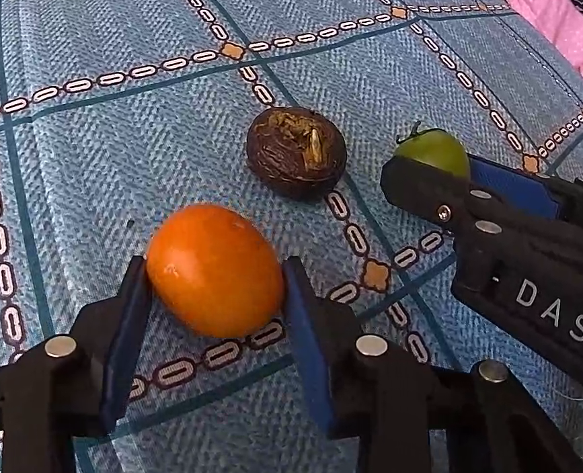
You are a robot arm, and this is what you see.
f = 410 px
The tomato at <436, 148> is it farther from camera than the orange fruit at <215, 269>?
Yes
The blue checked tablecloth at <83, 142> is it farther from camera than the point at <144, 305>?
Yes
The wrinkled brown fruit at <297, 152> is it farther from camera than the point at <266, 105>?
No
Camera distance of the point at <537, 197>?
14.5 centimeters
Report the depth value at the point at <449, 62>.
23.1 centimeters
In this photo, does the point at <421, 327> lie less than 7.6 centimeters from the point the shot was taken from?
No
